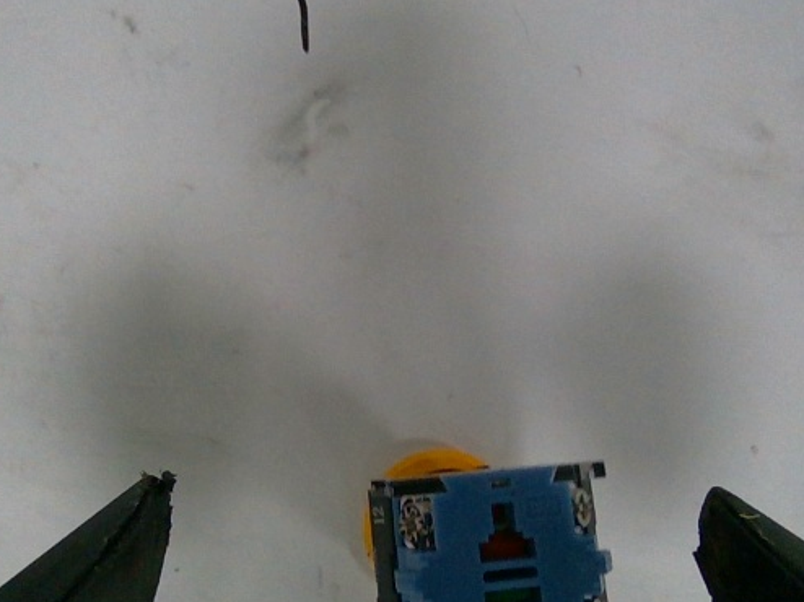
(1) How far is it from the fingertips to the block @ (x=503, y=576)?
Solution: 1.8 cm
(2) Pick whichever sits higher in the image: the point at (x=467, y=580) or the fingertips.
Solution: the fingertips
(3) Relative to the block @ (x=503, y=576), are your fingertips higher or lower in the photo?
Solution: higher
